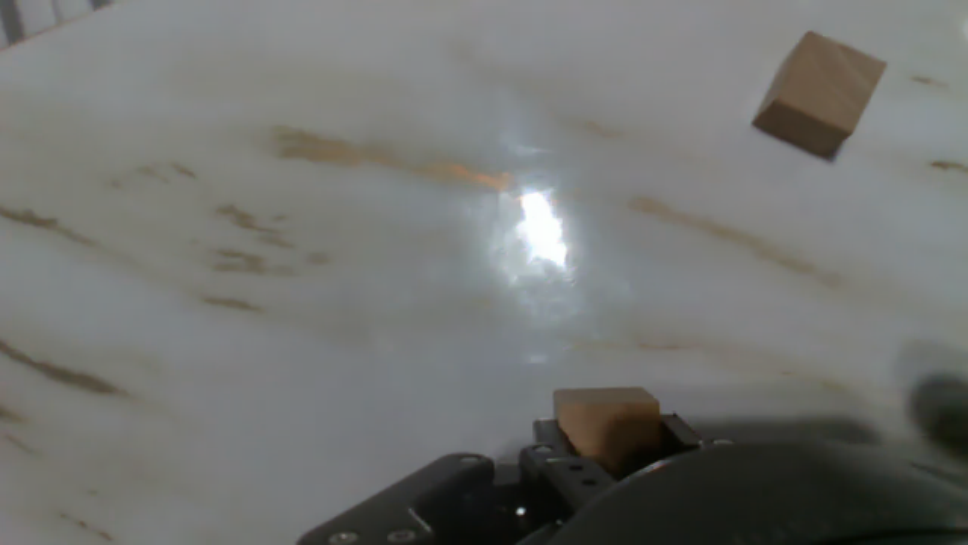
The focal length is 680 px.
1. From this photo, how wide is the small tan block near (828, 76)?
Probably around 3.2 centimeters.
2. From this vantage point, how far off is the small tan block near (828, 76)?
23.9 centimeters from the camera.
